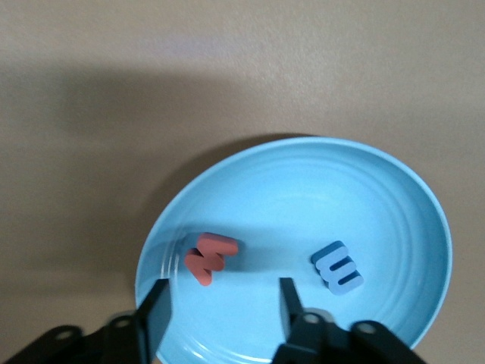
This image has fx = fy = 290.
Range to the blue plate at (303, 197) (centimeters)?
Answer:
Around 18.1 cm
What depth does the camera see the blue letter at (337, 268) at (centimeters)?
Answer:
Around 19.3 cm
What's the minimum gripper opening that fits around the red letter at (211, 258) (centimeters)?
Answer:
Around 3.1 cm
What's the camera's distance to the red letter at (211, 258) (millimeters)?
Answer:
Around 180 mm
